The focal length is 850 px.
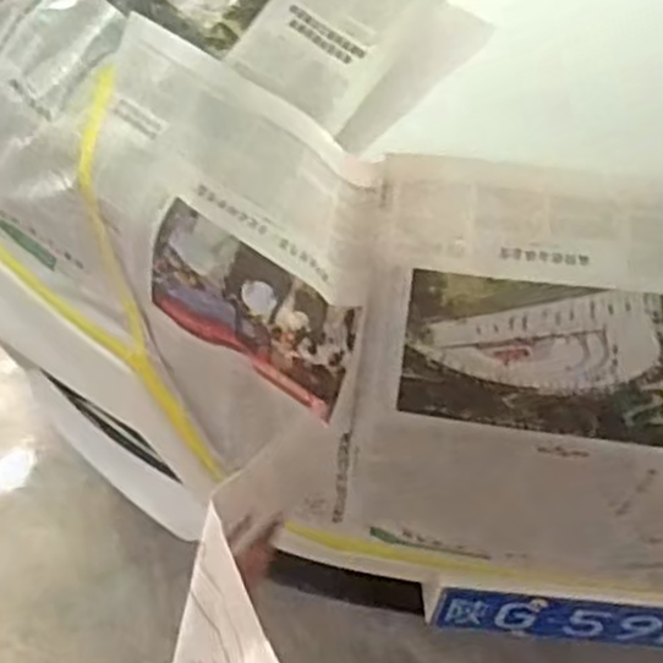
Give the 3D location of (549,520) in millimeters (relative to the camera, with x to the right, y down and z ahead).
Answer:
(217, 187, 897)

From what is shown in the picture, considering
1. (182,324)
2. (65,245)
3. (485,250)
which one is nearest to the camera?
(485,250)

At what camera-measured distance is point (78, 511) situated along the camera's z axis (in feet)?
5.273

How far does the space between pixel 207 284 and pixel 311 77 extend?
0.202 metres

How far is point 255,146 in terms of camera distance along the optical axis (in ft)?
2.303

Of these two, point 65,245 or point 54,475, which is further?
point 54,475

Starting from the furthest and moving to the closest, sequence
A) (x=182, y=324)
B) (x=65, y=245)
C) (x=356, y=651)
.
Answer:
1. (x=356, y=651)
2. (x=65, y=245)
3. (x=182, y=324)

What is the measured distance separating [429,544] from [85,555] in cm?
85.4

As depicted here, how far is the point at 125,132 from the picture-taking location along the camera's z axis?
75.3cm

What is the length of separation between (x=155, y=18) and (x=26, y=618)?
1169mm

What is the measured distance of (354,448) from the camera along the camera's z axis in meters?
0.771

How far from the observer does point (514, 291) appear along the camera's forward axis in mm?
695

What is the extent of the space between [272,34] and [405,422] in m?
0.360

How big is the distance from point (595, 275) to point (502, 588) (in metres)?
0.466

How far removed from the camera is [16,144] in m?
0.824

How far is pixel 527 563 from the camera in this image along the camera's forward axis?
0.959 m

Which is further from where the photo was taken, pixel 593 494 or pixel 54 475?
pixel 54 475

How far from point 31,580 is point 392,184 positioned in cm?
120.5

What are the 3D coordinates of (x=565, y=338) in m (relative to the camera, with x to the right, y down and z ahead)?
(0.186, 0.003, 0.702)

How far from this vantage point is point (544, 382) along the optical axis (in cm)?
71.0

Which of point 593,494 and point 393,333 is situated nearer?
point 393,333

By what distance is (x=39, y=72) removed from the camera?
0.805m

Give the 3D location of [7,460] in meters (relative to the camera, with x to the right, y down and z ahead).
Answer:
(-0.638, 0.253, 1.655)
